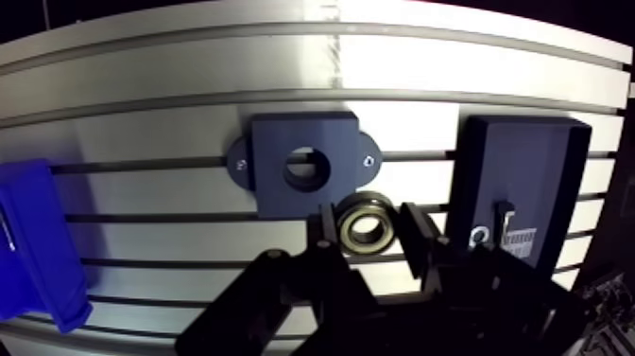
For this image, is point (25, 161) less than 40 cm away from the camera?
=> yes
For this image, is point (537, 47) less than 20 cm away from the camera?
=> no
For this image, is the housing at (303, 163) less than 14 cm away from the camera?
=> no
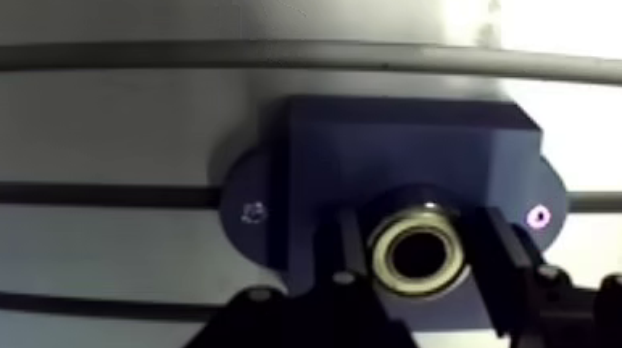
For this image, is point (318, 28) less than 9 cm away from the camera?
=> no
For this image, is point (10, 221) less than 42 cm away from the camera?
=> yes
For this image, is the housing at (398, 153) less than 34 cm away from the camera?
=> yes
